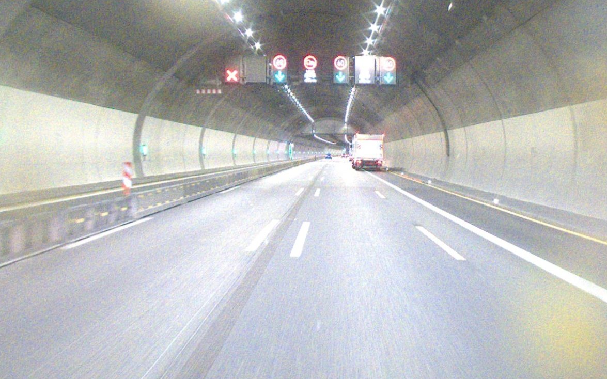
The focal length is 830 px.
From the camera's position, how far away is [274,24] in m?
43.5

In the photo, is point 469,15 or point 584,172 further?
point 469,15

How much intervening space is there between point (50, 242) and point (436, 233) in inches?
314

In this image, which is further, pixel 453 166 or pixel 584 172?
pixel 453 166

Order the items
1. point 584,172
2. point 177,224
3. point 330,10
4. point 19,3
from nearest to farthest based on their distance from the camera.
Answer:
point 177,224 → point 19,3 → point 584,172 → point 330,10

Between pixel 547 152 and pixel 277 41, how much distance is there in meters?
25.2

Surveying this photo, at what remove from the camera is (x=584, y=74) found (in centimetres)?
2205

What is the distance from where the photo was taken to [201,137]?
201 feet

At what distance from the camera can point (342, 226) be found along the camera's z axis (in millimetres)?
17996

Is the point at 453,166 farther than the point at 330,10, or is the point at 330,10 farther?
the point at 453,166

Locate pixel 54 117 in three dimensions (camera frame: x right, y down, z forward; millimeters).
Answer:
(-8505, -2339, 29090)

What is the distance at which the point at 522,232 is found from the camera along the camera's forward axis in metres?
18.2

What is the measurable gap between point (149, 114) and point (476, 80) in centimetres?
1684

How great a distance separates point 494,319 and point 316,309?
176 cm

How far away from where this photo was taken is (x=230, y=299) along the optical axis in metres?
8.87

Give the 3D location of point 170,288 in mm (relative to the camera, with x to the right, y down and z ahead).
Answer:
(-1477, 1054, 9479)

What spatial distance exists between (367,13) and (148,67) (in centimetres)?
1022

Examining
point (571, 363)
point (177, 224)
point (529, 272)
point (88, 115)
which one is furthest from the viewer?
point (88, 115)

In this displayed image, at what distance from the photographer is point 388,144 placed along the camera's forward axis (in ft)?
257

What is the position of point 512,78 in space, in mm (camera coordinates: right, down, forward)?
(7524, -3806, 29478)

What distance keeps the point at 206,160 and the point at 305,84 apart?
18.6 metres

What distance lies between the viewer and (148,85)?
3948 cm

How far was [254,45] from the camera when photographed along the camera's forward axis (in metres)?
48.1
